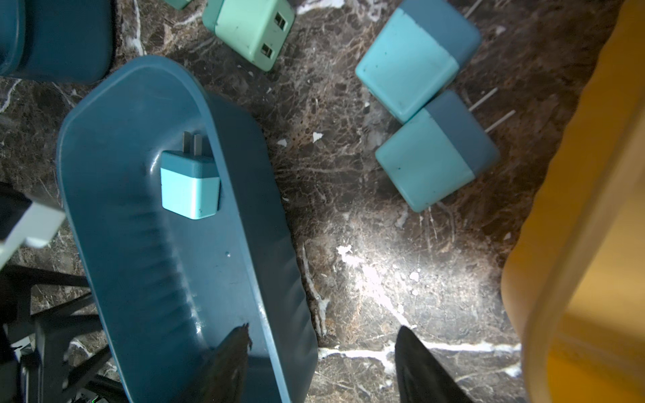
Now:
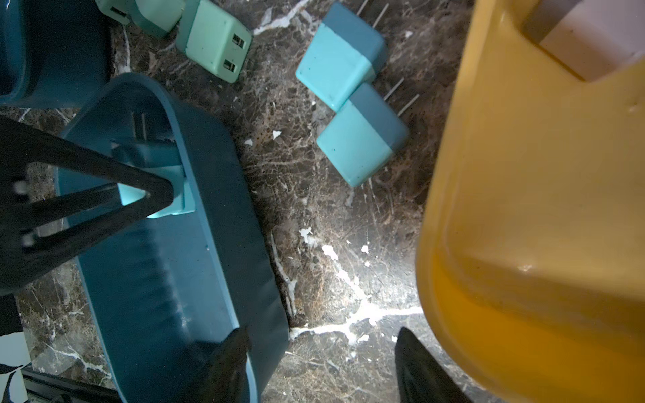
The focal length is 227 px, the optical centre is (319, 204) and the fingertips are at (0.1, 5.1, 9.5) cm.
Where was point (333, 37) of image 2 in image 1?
[414, 29]
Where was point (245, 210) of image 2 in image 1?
[278, 220]
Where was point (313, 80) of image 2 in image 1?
[380, 81]
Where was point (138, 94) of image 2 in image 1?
[162, 82]
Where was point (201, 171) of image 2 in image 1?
[236, 177]
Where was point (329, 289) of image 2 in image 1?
[367, 314]
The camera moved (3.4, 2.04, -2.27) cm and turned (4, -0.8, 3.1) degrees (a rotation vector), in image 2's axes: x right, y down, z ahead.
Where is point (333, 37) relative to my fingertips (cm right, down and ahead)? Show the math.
Same point in image 1: (414, 29)
Lens distortion: small
With the camera's turn undone = (414, 29) rotated by (-4, 0.8, -3.1) degrees = (404, 48)
Disparity in x = 404 - 333 = 71 px
Pixels from centre = 404 - 319 = 85 px
Depth = (focal length * move right - pixels from centre * move ahead) / disparity = (227 * 3.4 - 85 * (-2.27)) / 71 = (771.8 - (-192.95)) / 71 = 964.75 / 71 = 13.6 cm
Right of the camera: about 0.9 cm
Down from the camera: about -9.4 cm
From the fingertips = (right, down, depth) - fingertips = (0.9, -9.4, 13.6) - (0.1, 5.1, 9.5) = (0.8, -14.5, 4.1) cm
Between the fingers? no
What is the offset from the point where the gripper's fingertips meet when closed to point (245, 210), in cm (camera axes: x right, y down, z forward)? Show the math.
Same point in image 1: (278, 220)
Lens distortion: small
With the camera's turn undone = (278, 220) rotated by (-4, 0.8, -3.1) degrees = (282, 238)
Disparity in x = 282 - 245 = 37 px
Pixels from centre = 282 - 319 = -37 px
Depth = (focal length * move right - pixels from centre * move ahead) / disparity = (227 * 3.4 - (-37) * (-2.27)) / 37 = (771.8 - 83.99) / 37 = 687.81 / 37 = 18.6 cm
Right of the camera = (x - centre x) * depth / focal length = (245 - 319) * 18.6 / 227 = -6.1 cm
Down from the camera = (y - centre y) * depth / focal length = (210 - 204) * 18.6 / 227 = 0.5 cm
From the fingertips = (right, down, depth) - fingertips = (-6.1, 0.5, 18.6) - (0.1, 5.1, 9.5) = (-6.2, -4.6, 9.1) cm
Between the fingers? no
